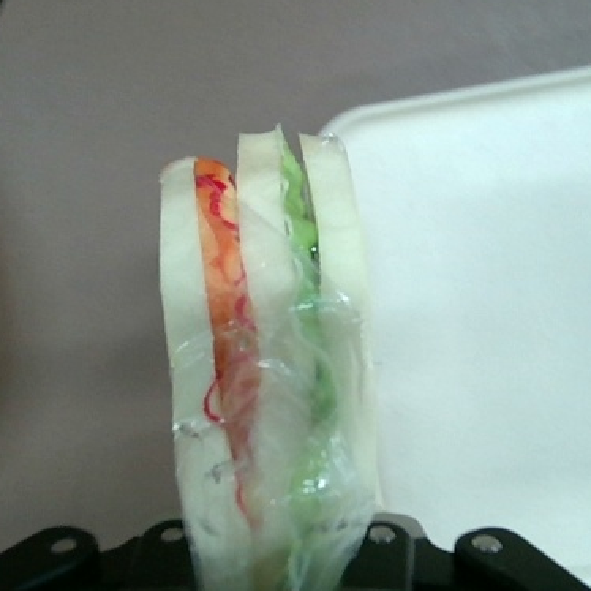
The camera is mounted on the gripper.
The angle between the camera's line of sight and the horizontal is 77°.
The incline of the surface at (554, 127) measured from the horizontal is 1°.
